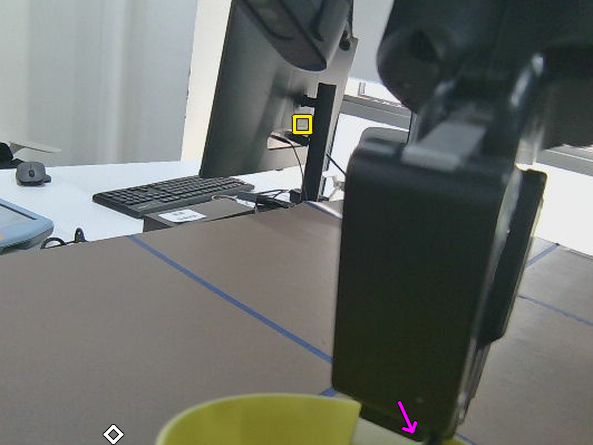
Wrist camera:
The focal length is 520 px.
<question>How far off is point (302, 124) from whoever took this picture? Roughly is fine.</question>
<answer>Approximately 46 in.</answer>
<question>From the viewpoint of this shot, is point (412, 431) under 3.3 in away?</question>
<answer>No.</answer>
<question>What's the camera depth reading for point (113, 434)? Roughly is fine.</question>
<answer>Approximately 15 in.</answer>
